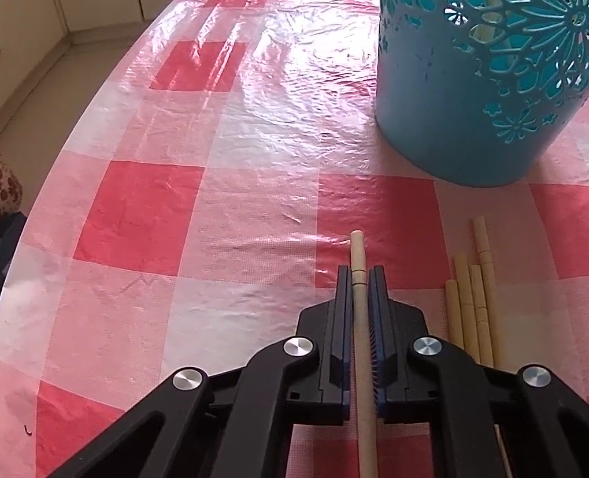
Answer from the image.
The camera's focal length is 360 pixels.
[INFO] distance between pixel (x=371, y=183) and the blue cut-out basket @ (x=518, y=30): 0.094 m.
[INFO] lens-to-pale wooden chopstick @ (x=356, y=244) distance: 0.140 m.
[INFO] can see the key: No.
[INFO] can see the red-and-white checked plastic cloth: Yes.
[INFO] pixel (x=222, y=454) distance from lens: 0.052 m.
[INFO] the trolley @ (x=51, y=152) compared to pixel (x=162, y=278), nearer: No trolley in this image.
[INFO] camera proximity pixel (x=243, y=317) vs pixel (x=451, y=58): Pixel (x=451, y=58).
